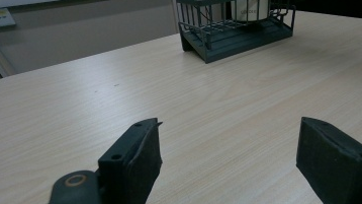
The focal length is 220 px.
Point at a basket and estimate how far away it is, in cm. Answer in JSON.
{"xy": [236, 28], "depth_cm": 47.4}
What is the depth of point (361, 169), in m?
0.066
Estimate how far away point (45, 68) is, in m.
0.453
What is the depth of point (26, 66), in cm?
133.0
